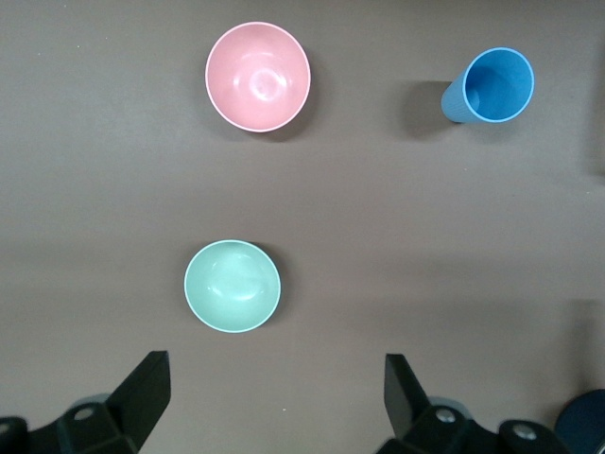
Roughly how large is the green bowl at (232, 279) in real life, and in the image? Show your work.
Real span ≈ 13.6 cm
Opposite edges: (184, 286), (280, 286)
Apparent span = 280 - 184 = 96 px
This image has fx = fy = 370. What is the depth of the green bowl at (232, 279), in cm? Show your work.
Distance = focal length · real span / apparent span = 370 · 13.6 / 96 = 52.4 cm
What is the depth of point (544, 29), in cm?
51.0
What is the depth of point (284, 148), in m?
0.536
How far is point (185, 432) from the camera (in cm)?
60.7
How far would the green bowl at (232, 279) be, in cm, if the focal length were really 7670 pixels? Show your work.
Distance = focal length · real span / apparent span = 7670 · 13.6 / 96 = 1086.6 cm
